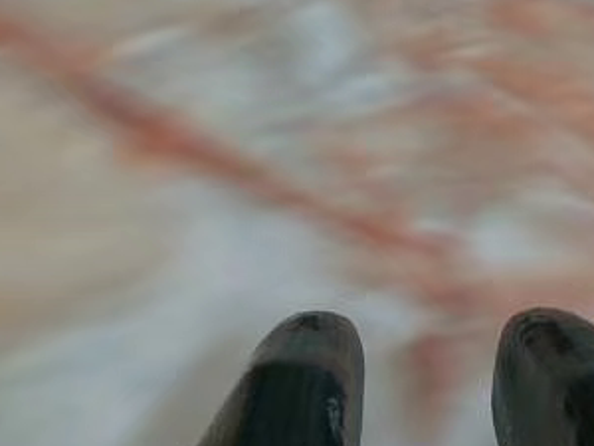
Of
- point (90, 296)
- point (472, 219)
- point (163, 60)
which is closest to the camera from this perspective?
point (90, 296)

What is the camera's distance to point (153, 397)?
20.3 centimetres

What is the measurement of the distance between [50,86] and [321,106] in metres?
0.092

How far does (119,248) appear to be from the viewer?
0.237m

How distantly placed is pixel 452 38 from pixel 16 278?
0.202 m

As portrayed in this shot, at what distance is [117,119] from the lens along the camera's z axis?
0.276 m

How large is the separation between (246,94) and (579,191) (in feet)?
0.402

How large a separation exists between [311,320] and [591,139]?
0.243 meters

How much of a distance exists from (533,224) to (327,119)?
0.081 m

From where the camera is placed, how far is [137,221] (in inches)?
9.67

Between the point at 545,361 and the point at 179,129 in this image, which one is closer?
the point at 545,361

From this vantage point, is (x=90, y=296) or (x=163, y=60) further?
(x=163, y=60)

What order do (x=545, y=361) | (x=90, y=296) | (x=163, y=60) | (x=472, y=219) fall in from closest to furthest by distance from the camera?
(x=545, y=361)
(x=90, y=296)
(x=472, y=219)
(x=163, y=60)

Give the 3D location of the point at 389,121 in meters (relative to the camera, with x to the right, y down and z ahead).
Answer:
(0.034, -0.036, 0.293)

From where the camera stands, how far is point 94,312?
220 mm

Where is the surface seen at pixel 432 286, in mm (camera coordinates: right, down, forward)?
(41, 19, 240)

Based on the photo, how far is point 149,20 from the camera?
1.045 feet

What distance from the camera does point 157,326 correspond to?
0.219 meters

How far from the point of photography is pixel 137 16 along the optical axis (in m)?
0.320

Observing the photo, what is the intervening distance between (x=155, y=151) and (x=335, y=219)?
6.2 cm

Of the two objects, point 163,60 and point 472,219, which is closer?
point 472,219

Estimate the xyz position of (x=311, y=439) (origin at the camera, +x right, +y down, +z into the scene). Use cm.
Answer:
(0.1, 1.8, 6.7)

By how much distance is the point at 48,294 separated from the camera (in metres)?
0.222
